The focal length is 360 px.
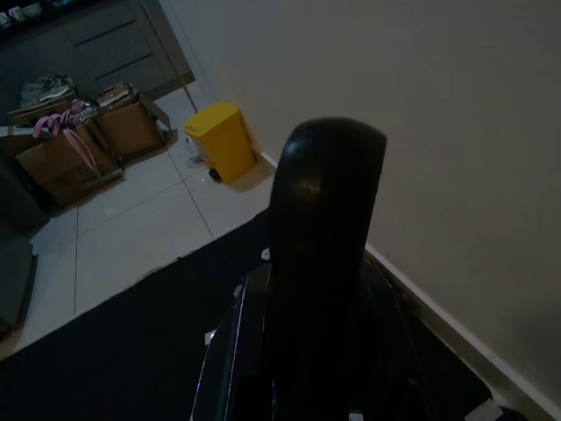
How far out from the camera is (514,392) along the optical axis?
63.0 cm

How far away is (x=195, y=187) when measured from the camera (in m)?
1.521

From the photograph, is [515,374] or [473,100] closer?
[473,100]

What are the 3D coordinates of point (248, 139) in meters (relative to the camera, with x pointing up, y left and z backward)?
(0.276, 0.138, -1.445)

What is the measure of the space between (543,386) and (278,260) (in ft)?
2.337

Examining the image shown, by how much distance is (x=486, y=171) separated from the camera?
17.45 inches

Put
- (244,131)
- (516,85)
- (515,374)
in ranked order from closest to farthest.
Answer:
1. (516,85)
2. (515,374)
3. (244,131)

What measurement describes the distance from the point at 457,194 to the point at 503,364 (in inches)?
13.93

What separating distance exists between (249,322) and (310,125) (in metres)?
0.040

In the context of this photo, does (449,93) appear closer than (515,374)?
Yes

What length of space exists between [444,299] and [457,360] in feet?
0.449

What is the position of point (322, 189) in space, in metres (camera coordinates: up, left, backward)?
(0.003, -0.007, -0.064)

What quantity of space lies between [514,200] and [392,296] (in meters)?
0.436

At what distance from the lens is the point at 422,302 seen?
78.0 cm

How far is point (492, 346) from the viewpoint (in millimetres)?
645

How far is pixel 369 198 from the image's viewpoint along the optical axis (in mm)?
66

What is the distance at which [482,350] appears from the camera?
66.5 cm

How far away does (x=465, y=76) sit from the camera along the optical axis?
0.399 meters

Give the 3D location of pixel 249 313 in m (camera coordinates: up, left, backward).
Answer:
(-0.022, 0.007, -0.072)

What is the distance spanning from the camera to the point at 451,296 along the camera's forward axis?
2.255 feet

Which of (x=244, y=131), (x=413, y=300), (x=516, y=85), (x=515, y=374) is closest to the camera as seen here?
(x=516, y=85)

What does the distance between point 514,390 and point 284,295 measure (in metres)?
0.763
